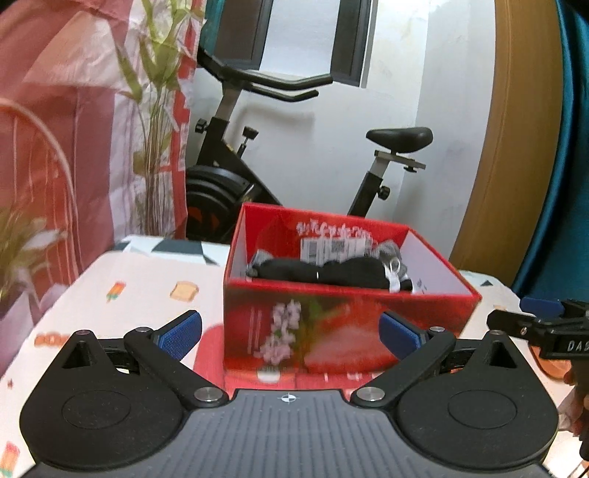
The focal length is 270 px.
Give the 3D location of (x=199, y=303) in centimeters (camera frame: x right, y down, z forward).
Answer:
(-13.8, 8.2, 39.7)

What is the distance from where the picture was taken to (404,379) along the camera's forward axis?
65mm

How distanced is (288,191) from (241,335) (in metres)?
1.04

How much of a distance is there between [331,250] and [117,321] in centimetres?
36.6

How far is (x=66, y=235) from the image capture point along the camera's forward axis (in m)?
0.33

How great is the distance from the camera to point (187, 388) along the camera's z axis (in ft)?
0.20

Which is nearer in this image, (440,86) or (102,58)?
(102,58)

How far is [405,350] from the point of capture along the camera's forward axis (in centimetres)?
10.6

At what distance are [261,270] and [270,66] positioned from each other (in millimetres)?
1159

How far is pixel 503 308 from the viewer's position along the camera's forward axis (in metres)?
0.49

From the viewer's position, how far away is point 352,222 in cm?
46.4

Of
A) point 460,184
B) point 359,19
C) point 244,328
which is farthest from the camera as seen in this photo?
point 359,19

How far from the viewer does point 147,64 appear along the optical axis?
0.43 metres

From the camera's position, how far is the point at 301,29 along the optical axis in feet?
3.40

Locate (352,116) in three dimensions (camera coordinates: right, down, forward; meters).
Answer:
(0.277, -0.593, 1.109)

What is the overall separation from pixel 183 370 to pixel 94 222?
1.569 feet

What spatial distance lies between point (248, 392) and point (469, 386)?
5.8 centimetres

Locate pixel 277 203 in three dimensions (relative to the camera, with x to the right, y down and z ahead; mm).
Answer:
(-45, -165, 994)

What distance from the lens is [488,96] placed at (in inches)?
22.89

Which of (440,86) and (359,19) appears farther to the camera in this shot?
(359,19)

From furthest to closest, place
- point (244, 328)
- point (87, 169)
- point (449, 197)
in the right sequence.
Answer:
point (449, 197)
point (87, 169)
point (244, 328)

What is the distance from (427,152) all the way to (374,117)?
0.966 ft
